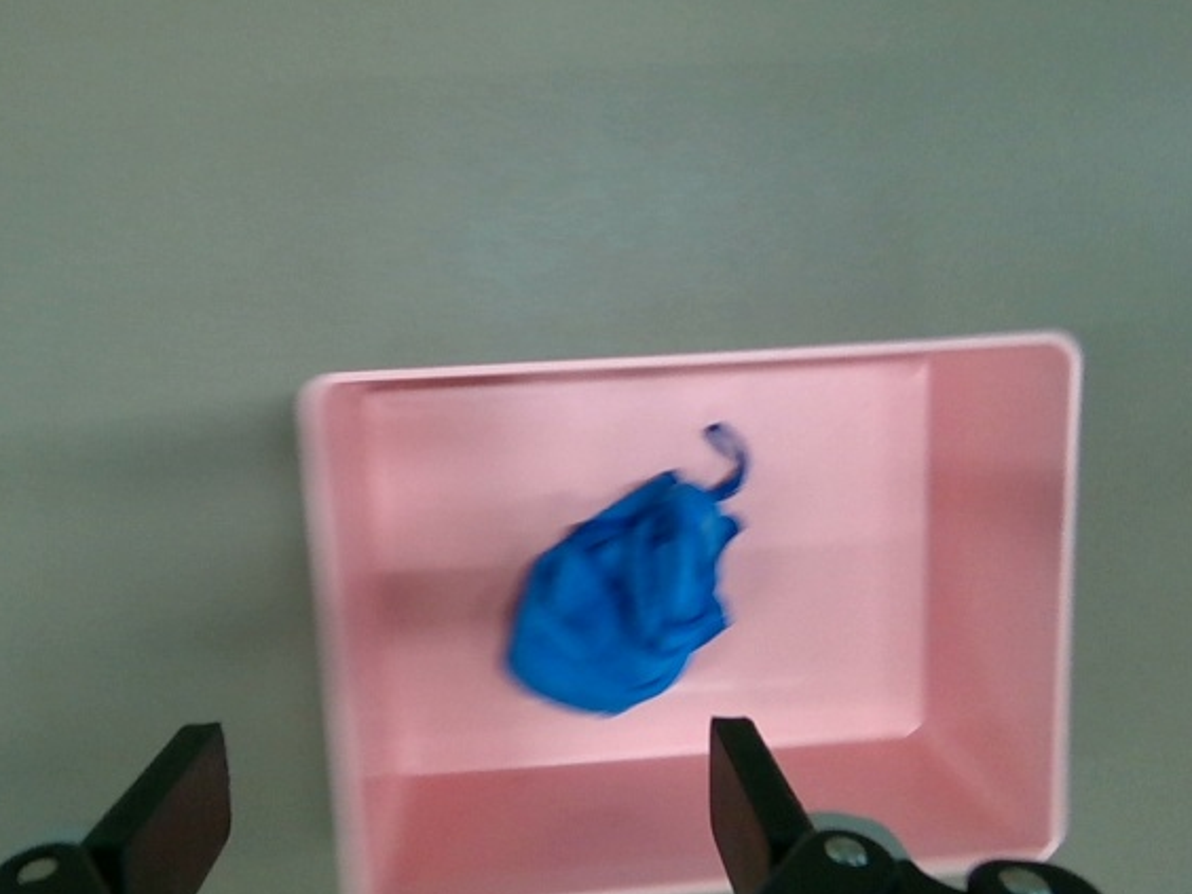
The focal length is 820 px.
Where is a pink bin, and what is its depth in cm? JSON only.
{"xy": [895, 580], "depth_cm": 44.9}
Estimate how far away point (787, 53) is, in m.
0.40
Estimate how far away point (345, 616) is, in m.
0.35
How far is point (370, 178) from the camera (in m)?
0.40
